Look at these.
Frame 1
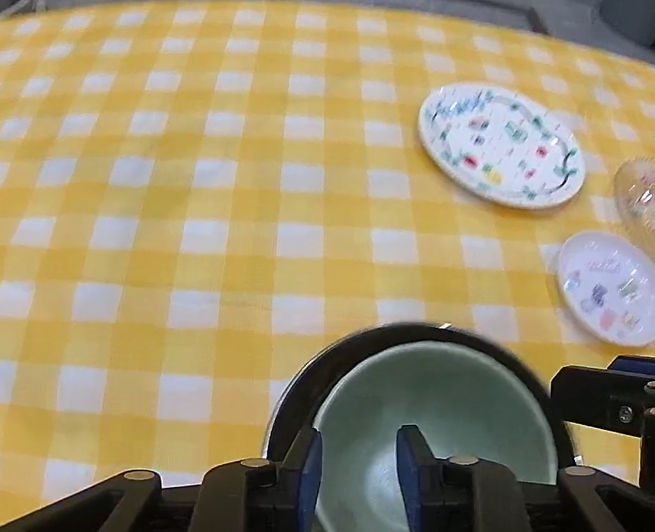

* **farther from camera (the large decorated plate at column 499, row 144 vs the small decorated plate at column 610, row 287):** The large decorated plate.
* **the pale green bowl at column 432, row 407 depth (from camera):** 20.2 cm.
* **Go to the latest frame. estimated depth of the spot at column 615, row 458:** 28.1 cm.
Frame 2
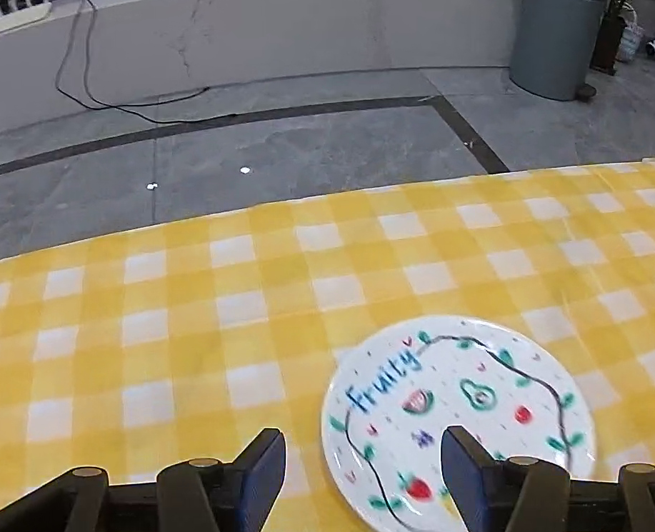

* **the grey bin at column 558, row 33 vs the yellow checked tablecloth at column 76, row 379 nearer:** The yellow checked tablecloth.
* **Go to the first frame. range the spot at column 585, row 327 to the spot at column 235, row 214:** 24.6 cm.
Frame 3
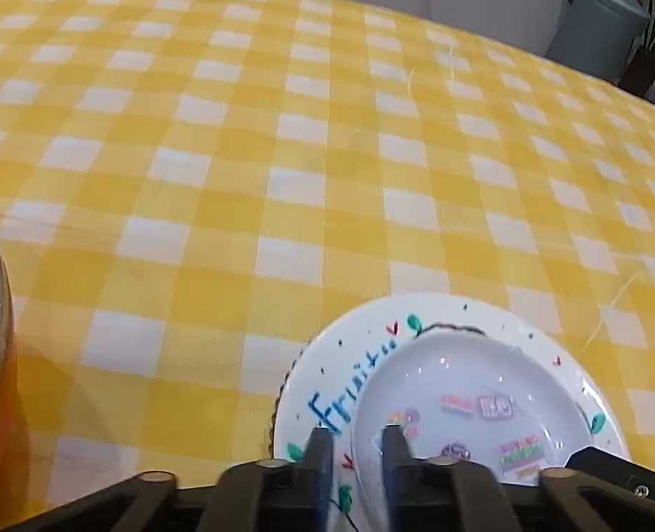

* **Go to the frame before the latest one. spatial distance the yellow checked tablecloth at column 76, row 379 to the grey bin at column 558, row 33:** 152.2 cm.
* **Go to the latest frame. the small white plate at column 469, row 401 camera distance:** 19.4 cm.
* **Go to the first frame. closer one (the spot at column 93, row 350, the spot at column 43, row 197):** The spot at column 93, row 350.
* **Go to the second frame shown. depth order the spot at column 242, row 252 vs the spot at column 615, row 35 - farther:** The spot at column 615, row 35.
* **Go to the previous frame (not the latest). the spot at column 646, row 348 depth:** 30.7 cm.
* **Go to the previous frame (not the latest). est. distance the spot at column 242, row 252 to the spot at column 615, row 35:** 182.0 cm.
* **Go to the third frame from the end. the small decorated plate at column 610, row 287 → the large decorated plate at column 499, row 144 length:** 14.8 cm.
